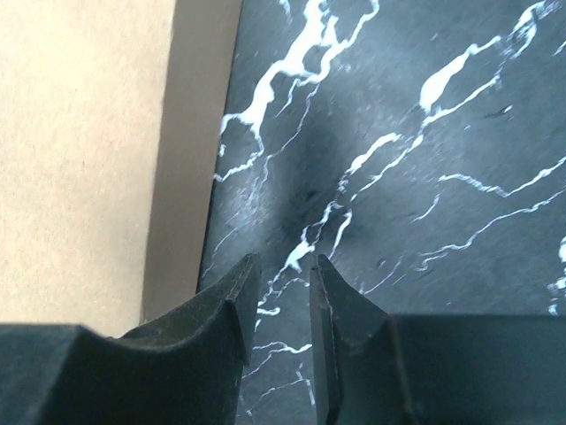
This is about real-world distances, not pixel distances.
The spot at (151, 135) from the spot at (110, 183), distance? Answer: 22 mm
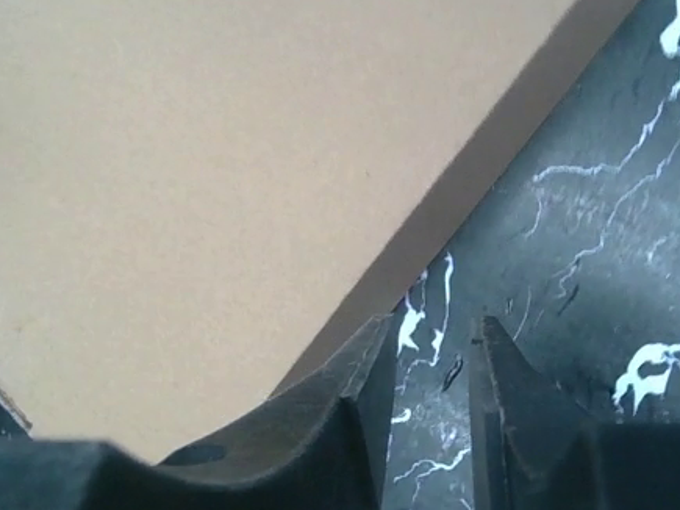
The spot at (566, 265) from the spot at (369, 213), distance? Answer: 85 mm
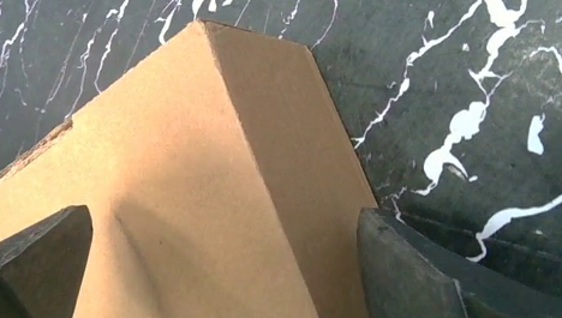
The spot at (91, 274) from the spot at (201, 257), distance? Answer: 48 mm
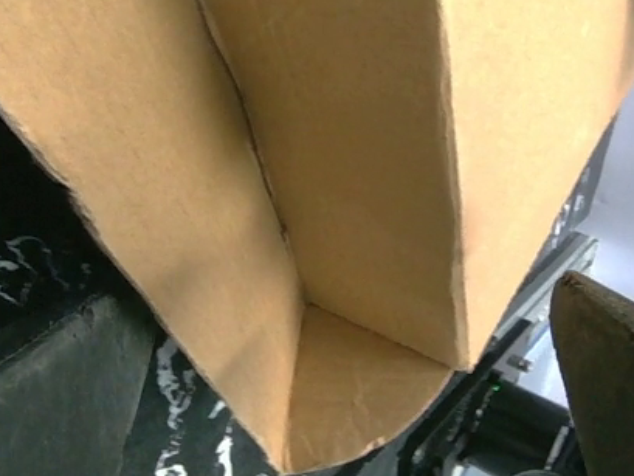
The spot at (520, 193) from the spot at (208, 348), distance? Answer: 86 mm
